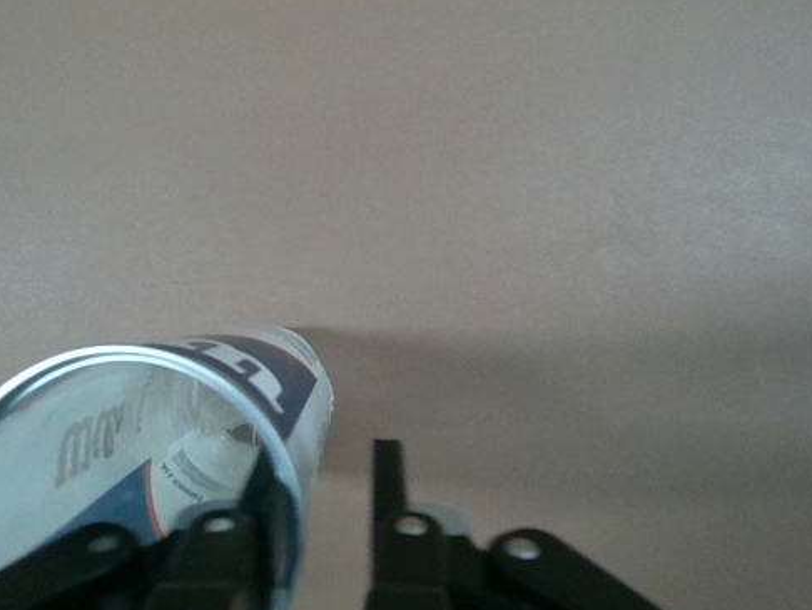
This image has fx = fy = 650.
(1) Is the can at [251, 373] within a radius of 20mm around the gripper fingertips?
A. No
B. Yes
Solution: A
